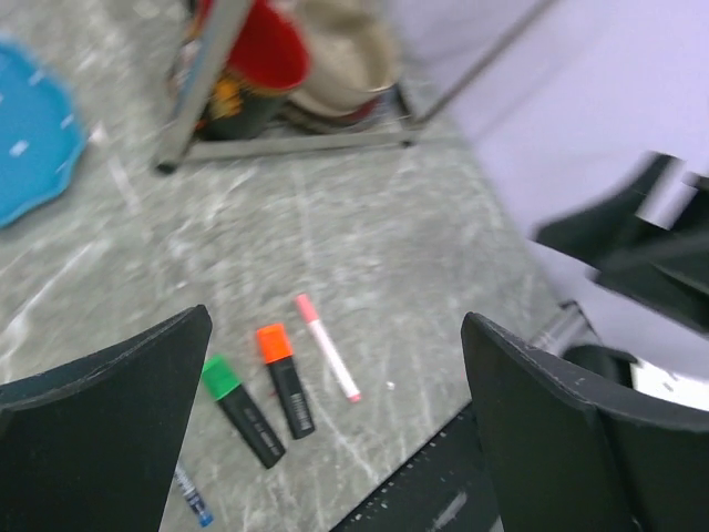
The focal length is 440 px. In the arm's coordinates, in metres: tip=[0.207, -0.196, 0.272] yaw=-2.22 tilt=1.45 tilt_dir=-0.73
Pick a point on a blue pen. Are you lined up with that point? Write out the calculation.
Blue pen: pixel (191, 493)
Going straight down, the gripper lands at: (158, 432)
Error right in the image ≈ 0.034 m
Error up in the image ≈ -0.041 m
Image right, in the arm's axes = (cos(yaw), sin(yaw)) = (cos(-2.22), sin(-2.22)) = (-0.605, -0.797)
Image up, in the arm's axes = (-sin(yaw), cos(yaw)) = (0.797, -0.605)
Move = error right × image right + error up × image up = 0.034 × (-0.605, -0.797) + (-0.041) × (0.797, -0.605) = (-0.053, -0.002) m
Target = tip + move = (0.207, -0.196) + (-0.053, -0.002) = (0.154, -0.198) m
Distance to move = √((-0.053)² + (-0.002)²) = 0.053 m
Lined up (within 0.02 m)? 0.053 ≥ 0.02, so no
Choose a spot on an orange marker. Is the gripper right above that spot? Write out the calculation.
Orange marker: pixel (274, 343)
Going straight down, the gripper lands at: (158, 432)
Error right in the image ≈ 0.079 m
Error up in the image ≈ 0.086 m
Image right, in the arm's axes = (cos(yaw), sin(yaw)) = (cos(-2.22), sin(-2.22)) = (-0.605, -0.797)
Image up, in the arm's axes = (-sin(yaw), cos(yaw)) = (0.797, -0.605)
Move = error right × image right + error up × image up = 0.079 × (-0.605, -0.797) + 0.086 × (0.797, -0.605) = (0.021, -0.115) m
Target = tip + move = (0.207, -0.196) + (0.021, -0.115) = (0.228, -0.311) m
Distance to move = √(0.021² + (-0.115)²) = 0.117 m
Lined up (within 0.02 m)? 0.117 ≥ 0.02, so no
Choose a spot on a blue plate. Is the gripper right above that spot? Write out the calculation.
Blue plate: pixel (42, 141)
Going straight down, the gripper lands at: (158, 432)
Error right in the image ≈ -0.149 m
Error up in the image ≈ 0.212 m
Image right, in the arm's axes = (cos(yaw), sin(yaw)) = (cos(-2.22), sin(-2.22)) = (-0.605, -0.797)
Image up, in the arm's axes = (-sin(yaw), cos(yaw)) = (0.797, -0.605)
Move = error right × image right + error up × image up = -0.149 × (-0.605, -0.797) + 0.212 × (0.797, -0.605) = (0.259, -0.010) m
Target = tip + move = (0.207, -0.196) + (0.259, -0.010) = (0.466, -0.206) m
Distance to move = √(0.259² + (-0.010)²) = 0.259 m
Lined up (within 0.02 m)? 0.259 ≥ 0.02, so no
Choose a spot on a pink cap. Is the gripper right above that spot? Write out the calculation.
Pink cap: pixel (308, 313)
Going straight down, the gripper lands at: (158, 432)
Error right in the image ≈ 0.116 m
Error up in the image ≈ 0.130 m
Image right, in the arm's axes = (cos(yaw), sin(yaw)) = (cos(-2.22), sin(-2.22)) = (-0.605, -0.797)
Image up, in the arm's axes = (-sin(yaw), cos(yaw)) = (0.797, -0.605)
Move = error right × image right + error up × image up = 0.116 × (-0.605, -0.797) + 0.130 × (0.797, -0.605) = (0.033, -0.171) m
Target = tip + move = (0.207, -0.196) + (0.033, -0.171) = (0.240, -0.367) m
Distance to move = √(0.033² + (-0.171)²) = 0.174 m
Lined up (within 0.02 m)? 0.174 ≥ 0.02, so no
